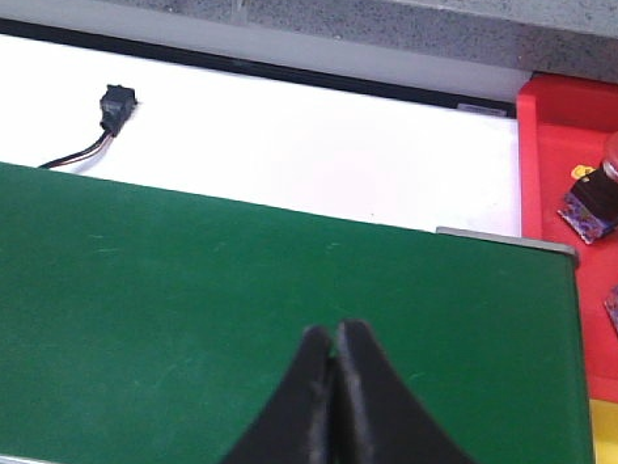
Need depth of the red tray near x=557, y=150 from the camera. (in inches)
19.0
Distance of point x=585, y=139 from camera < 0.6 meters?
yep
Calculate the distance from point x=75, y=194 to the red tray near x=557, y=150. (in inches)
13.5
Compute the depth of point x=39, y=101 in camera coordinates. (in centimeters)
48.9
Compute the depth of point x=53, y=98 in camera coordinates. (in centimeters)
49.1
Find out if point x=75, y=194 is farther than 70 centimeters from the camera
nope
